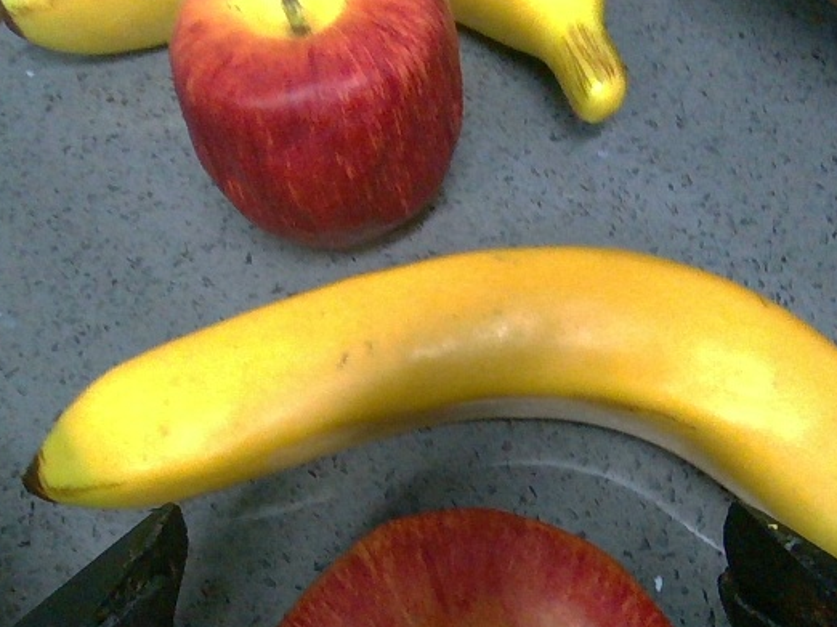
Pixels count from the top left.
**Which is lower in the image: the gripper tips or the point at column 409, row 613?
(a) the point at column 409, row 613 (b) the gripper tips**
a

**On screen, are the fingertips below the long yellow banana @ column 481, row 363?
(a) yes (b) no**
a

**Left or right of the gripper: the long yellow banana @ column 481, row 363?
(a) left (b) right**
b

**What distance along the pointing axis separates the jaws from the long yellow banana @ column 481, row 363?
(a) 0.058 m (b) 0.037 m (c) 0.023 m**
b

